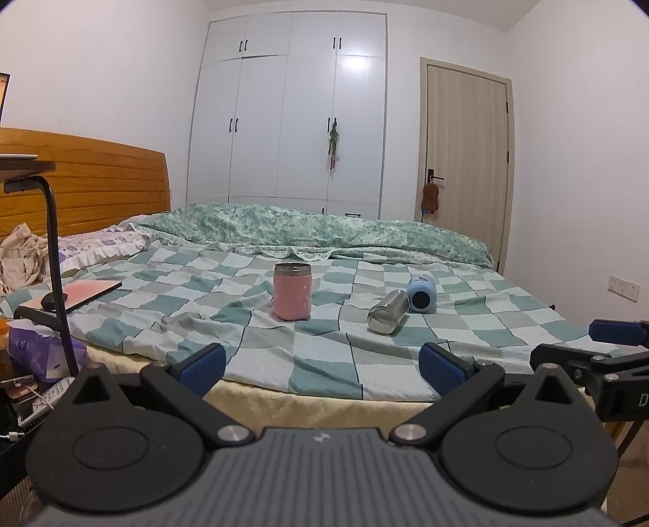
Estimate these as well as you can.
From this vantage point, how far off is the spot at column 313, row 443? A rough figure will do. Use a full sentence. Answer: The distance between the camera and the spot at column 313, row 443 comes out to 6 centimetres.
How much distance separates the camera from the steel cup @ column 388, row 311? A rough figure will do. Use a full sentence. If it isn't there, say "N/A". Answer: By my estimate, the steel cup @ column 388, row 311 is 59 centimetres from the camera.
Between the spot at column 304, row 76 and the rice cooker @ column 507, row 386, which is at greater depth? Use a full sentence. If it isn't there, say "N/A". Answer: N/A
